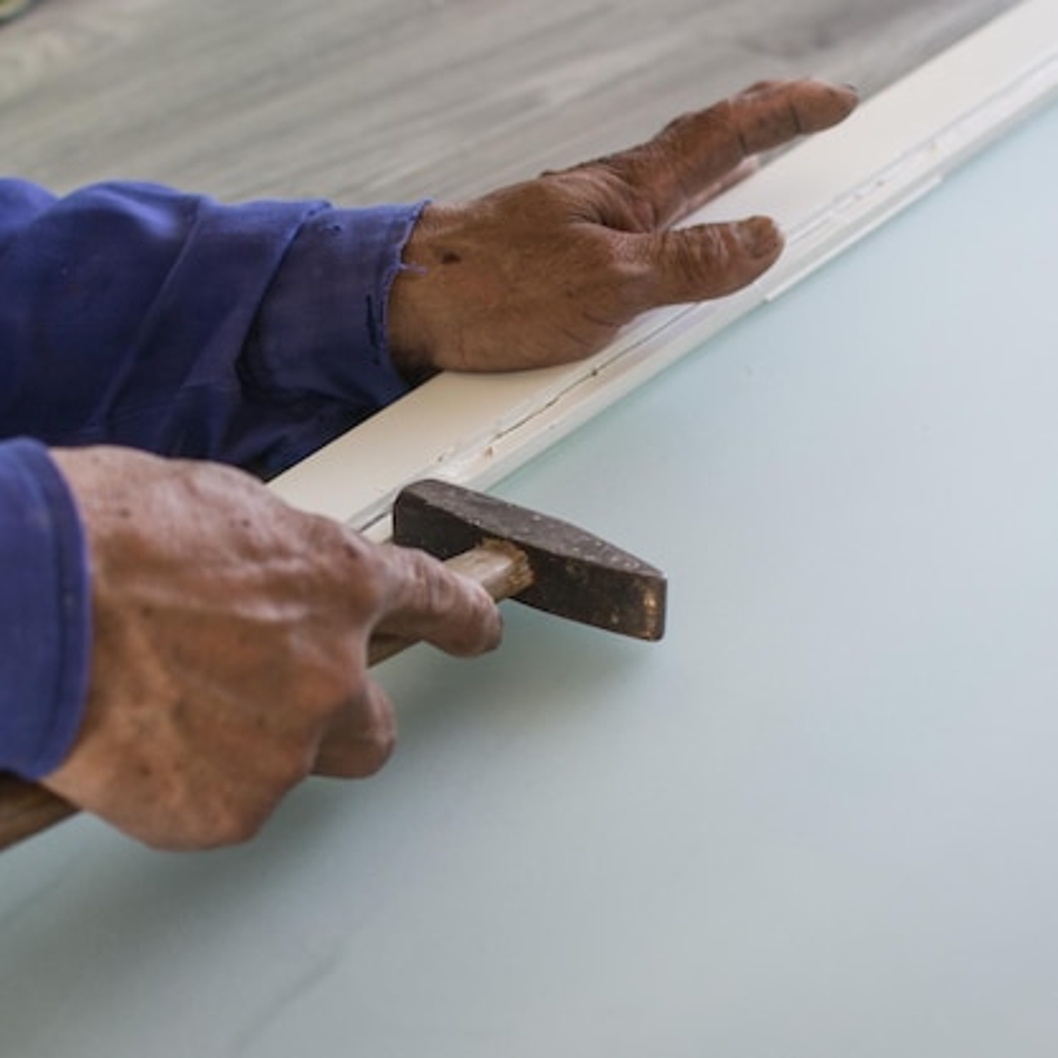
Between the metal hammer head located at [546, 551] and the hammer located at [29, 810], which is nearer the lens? It's the hammer.
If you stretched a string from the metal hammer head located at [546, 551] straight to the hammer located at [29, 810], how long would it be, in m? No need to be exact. Just about 0.24 m.
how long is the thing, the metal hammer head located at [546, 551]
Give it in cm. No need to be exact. Maybe 11 cm.
